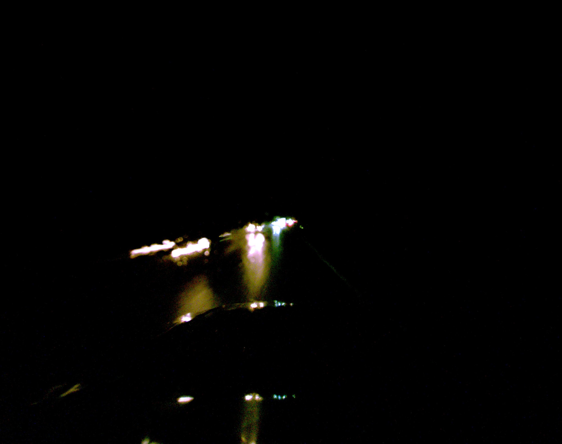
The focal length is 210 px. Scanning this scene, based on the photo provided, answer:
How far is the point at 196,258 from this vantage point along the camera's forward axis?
791 cm

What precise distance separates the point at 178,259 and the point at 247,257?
2689mm

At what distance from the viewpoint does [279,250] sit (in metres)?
11.3

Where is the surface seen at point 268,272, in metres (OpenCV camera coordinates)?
(-0.51, 1.60, 6.54)

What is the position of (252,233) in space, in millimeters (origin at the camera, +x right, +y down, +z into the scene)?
(-4528, 1742, 29503)

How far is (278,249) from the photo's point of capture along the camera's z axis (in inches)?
451

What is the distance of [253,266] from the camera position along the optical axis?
7.28 meters

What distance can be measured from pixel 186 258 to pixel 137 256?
3.85 m

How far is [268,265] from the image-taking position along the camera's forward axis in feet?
24.3

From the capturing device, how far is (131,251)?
1144 cm

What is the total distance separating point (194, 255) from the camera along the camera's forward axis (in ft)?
26.1

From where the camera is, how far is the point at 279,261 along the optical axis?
8061 mm

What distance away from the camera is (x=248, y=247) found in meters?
12.6

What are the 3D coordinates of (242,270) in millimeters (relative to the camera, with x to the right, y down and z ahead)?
(-1366, 1561, 6765)
